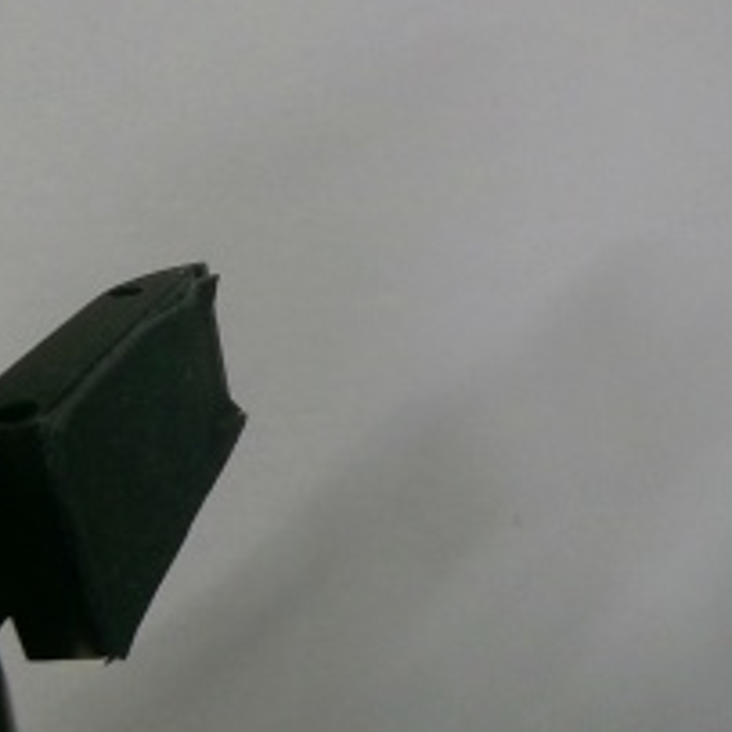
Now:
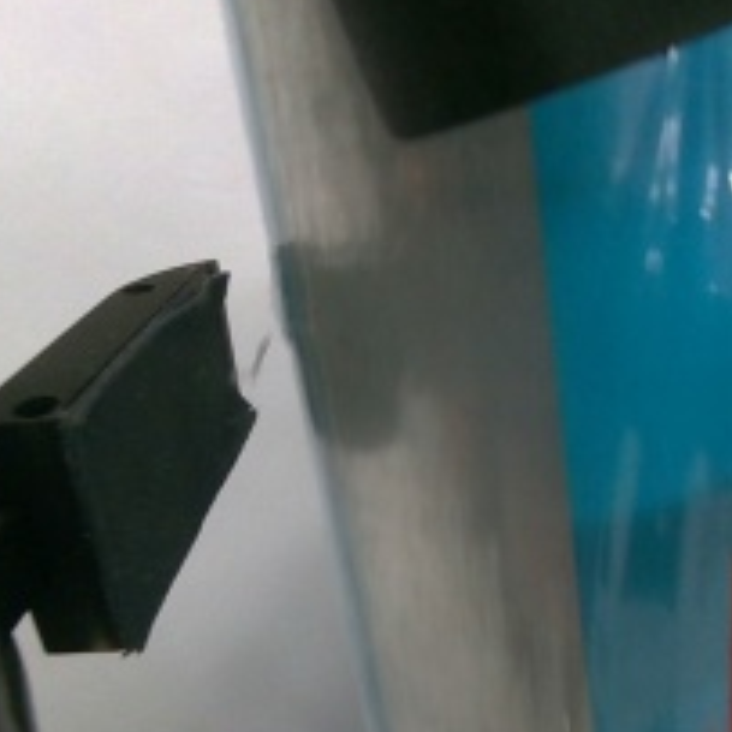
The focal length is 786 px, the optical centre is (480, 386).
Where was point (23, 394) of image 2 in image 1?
on the gripper
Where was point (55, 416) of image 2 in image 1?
on the gripper
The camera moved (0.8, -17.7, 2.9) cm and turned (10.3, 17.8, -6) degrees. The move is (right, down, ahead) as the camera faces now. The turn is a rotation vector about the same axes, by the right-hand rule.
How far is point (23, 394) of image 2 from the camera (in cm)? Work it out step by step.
Same point in image 1: it moves with the camera, so can't triangulate
Depth by eye ≈ 7.1 cm
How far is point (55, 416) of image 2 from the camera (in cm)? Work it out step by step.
Same point in image 1: it moves with the camera, so can't triangulate
Depth by eye ≈ 6.8 cm
